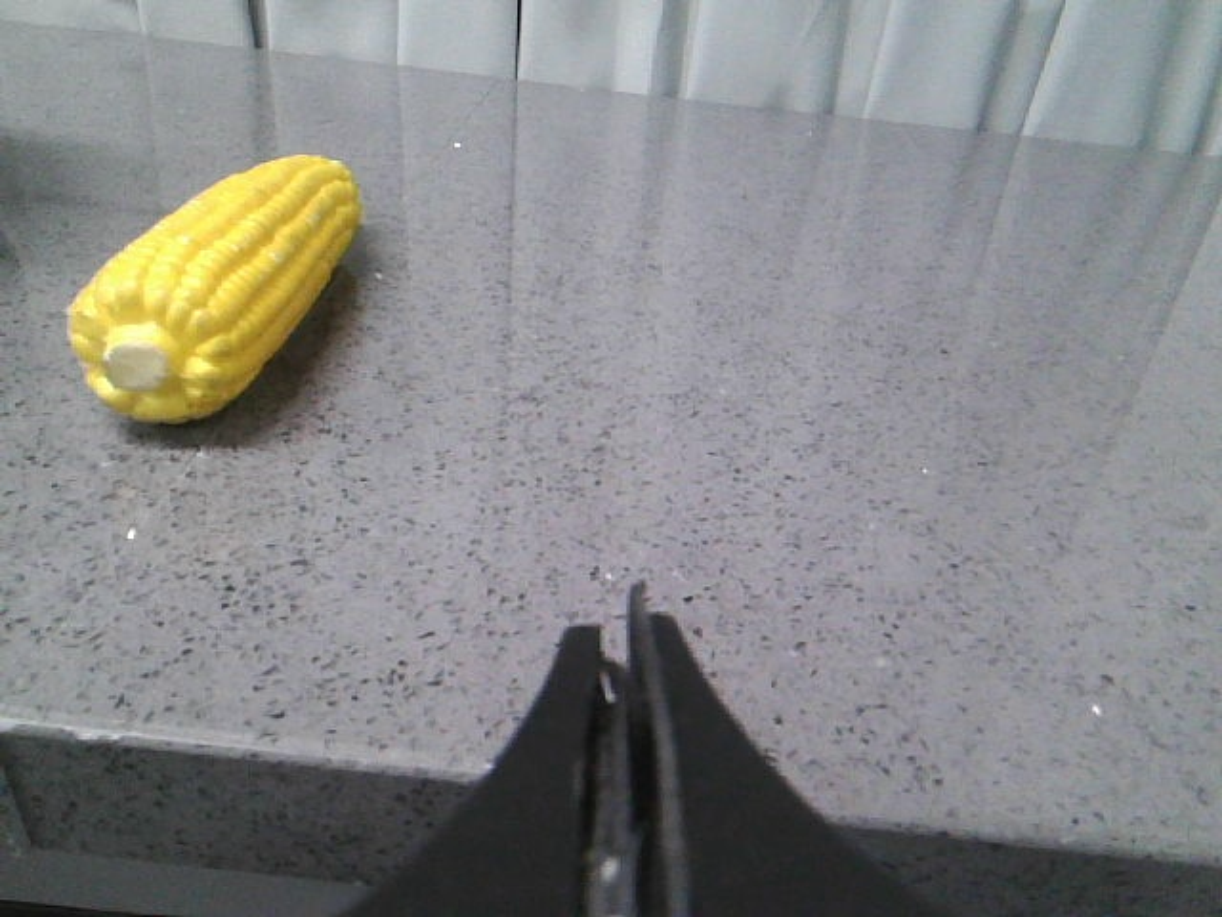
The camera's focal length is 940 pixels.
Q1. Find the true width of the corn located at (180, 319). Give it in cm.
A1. 5.0

